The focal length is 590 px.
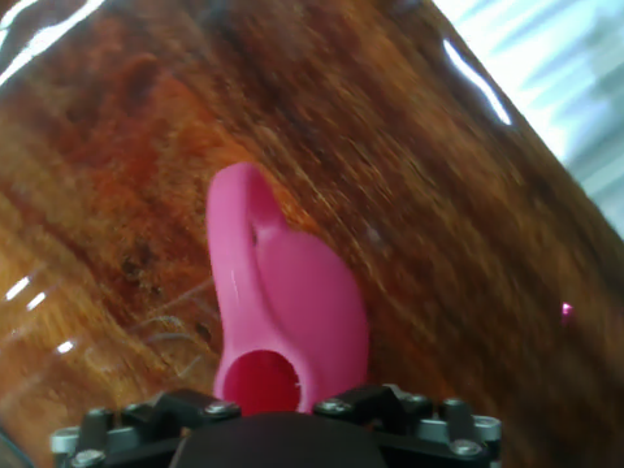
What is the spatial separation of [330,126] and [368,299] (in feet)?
0.507

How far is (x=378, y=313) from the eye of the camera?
51.4 centimetres

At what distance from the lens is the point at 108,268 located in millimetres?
529

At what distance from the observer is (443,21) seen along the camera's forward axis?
50.5 centimetres

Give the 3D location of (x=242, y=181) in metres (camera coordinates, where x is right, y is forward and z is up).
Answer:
(-0.041, 0.344, 0.031)

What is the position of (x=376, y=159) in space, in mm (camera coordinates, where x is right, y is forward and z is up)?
(56, 511, 65)

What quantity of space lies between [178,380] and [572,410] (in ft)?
1.114

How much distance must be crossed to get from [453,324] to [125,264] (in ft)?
0.967

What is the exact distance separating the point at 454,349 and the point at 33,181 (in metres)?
0.406

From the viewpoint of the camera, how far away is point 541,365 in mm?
506

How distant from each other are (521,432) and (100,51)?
497 mm

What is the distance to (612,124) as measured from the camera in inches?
19.64

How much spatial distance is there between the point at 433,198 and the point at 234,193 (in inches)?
9.09

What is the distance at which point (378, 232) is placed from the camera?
1.682 ft

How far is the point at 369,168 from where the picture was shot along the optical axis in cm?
51.2

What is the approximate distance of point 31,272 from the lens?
53.5 cm

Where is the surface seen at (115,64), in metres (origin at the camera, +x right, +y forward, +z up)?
(-0.178, 0.525, 0.154)

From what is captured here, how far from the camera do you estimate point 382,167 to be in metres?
0.511
